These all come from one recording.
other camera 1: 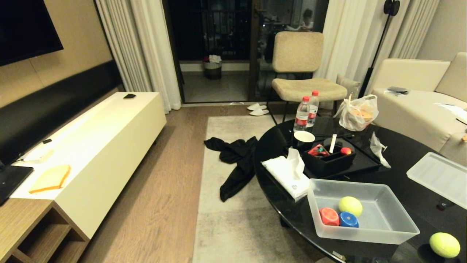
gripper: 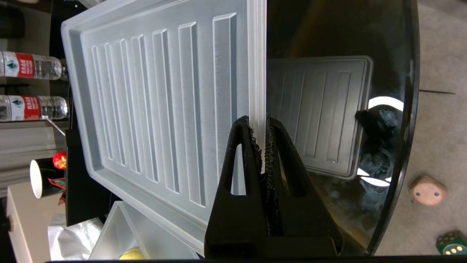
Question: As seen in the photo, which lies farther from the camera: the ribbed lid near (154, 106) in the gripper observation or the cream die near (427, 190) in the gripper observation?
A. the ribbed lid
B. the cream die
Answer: B

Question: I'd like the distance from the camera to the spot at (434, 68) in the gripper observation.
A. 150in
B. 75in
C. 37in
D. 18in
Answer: D

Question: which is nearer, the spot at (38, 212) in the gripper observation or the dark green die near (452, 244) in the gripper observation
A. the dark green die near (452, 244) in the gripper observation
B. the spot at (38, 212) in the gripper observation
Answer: A

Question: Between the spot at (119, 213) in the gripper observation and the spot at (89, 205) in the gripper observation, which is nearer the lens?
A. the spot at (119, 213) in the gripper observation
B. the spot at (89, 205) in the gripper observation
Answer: A

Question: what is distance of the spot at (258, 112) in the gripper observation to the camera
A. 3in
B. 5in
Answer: B

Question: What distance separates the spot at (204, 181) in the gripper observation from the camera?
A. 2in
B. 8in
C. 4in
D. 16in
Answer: B

